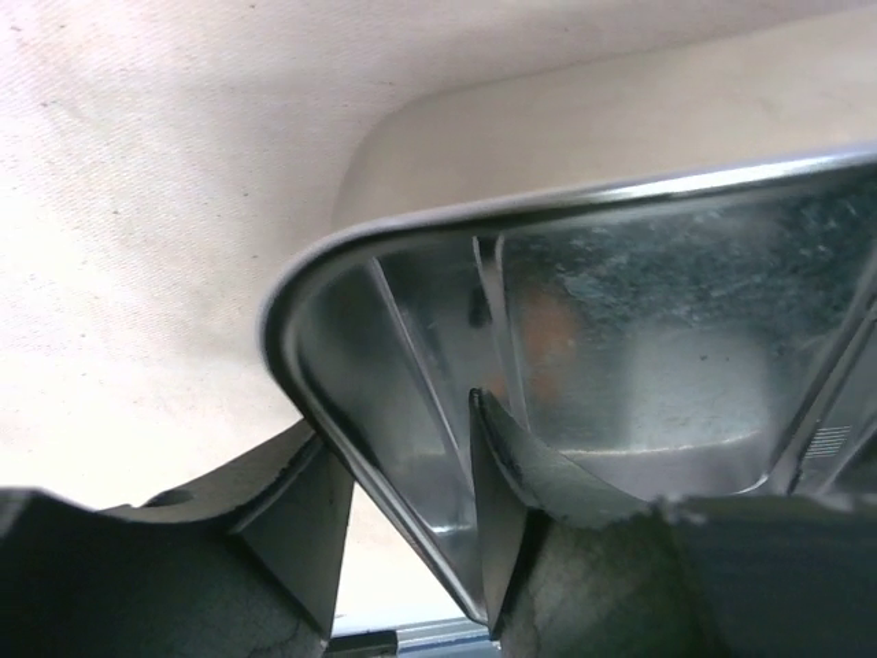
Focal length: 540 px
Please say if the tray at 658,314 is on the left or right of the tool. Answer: right
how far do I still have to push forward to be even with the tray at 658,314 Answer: approx. 0.013 m
